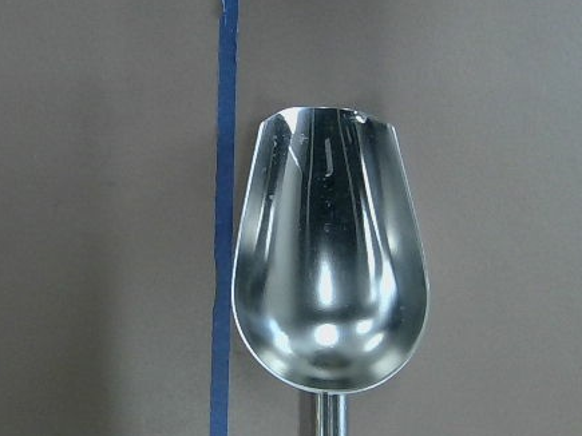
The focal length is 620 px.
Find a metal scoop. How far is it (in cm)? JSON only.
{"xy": [329, 258], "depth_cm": 32.4}
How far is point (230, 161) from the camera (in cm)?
34.1
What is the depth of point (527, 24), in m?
0.340
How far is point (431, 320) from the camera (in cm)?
34.8
